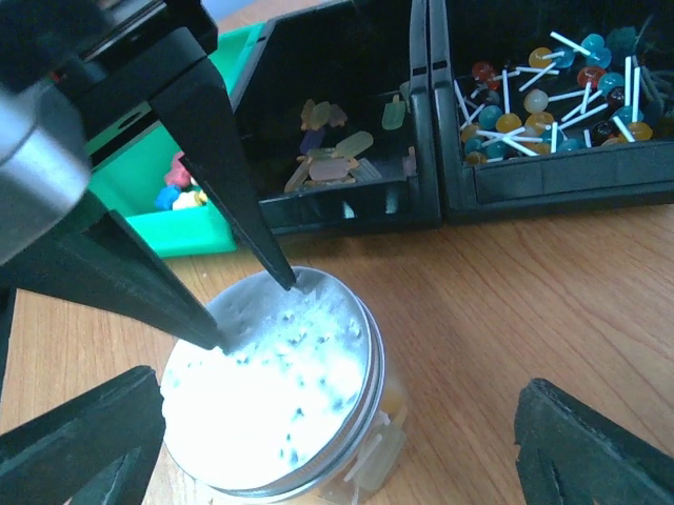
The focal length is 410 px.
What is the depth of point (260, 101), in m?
0.27
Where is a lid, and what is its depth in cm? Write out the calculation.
Pixel: (251, 412)
Edge pixels: (182, 468), (349, 289)
Span in pixels = sqrt((349 - 182)^2 + (468 - 289)^2) = 245 px
Actual span: about 7.9 cm
Depth = focal length * actual span / span in pixels = 410 * 7.9 / 245 = 13.2 cm
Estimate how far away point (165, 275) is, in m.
0.15
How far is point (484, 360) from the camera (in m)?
0.19
